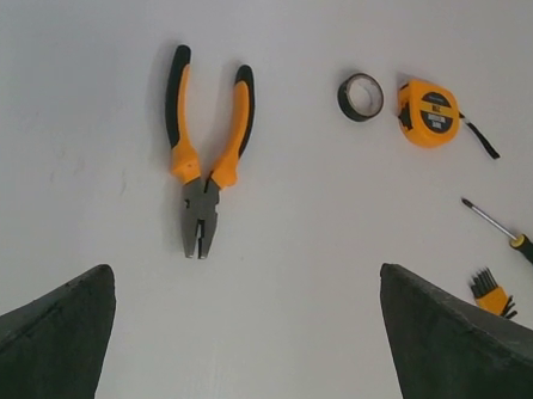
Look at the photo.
Reading the photo right to left like a line of Arabic text, do you come to the tape measure located at 429,111 before or after the photo's centre? Before
Looking at a see-through print of this image from the printed side, is the pliers located at 200,195 to the right or left of the tape measure located at 429,111? Left
